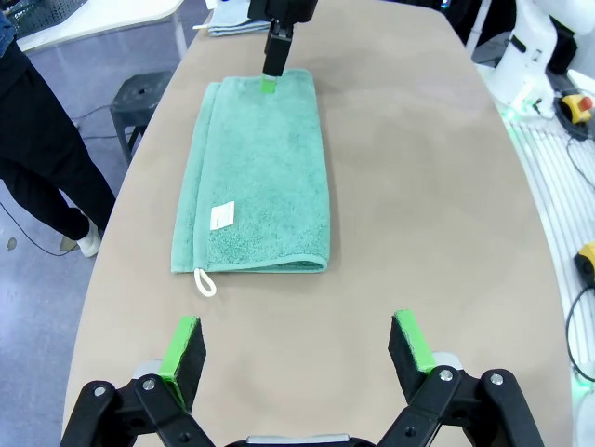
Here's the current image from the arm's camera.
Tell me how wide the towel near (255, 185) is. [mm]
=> about 186 millimetres
